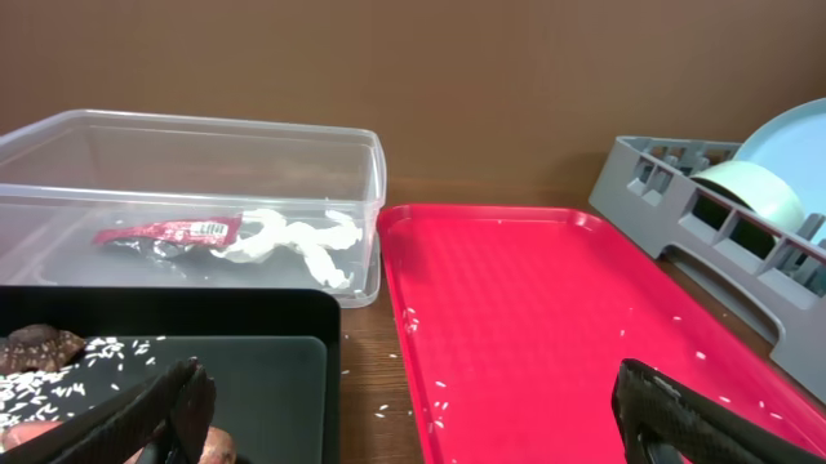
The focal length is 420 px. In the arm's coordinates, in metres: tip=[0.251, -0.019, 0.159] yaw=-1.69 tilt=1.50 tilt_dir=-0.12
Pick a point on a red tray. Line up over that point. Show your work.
Red tray: at (534, 300)
Where the gripper would land: below the picture
Gap right in the picture ≈ 0.136 m
Gap up in the picture ≈ 0.249 m
Picture right, in the arm's axes = (cos(yaw), sin(yaw)) = (cos(-1.69), sin(-1.69)) = (-0.119, -0.993)
Picture up, in the arm's axes = (-sin(yaw), cos(yaw)) = (0.993, -0.119)
Move = gap right × picture right + gap up × picture up = 0.136 × (-0.119, -0.993) + 0.249 × (0.993, -0.119) = (0.231, -0.165) m
Target = tip + move = (0.251, -0.019) + (0.231, -0.165) = (0.482, -0.184) m
Length of the move = √(0.231² + (-0.165)²) = 0.284 m
Lined up already (within 0.02 m)? 0.284 ≥ 0.02, so no
